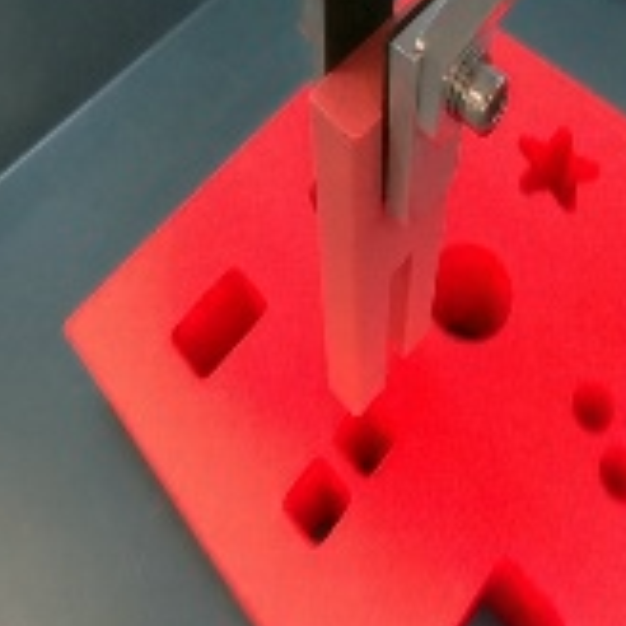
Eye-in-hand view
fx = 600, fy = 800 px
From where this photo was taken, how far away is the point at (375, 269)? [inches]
The camera is 6.3 inches from the point at (375, 269).
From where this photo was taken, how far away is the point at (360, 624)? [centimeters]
19.1 centimeters from the camera.
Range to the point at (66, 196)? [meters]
Looks like 0.350 meters.
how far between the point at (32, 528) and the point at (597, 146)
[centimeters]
It's about 28.1 centimeters.
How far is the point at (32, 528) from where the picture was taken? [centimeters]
That's 27.1 centimeters.
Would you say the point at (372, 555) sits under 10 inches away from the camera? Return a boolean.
true
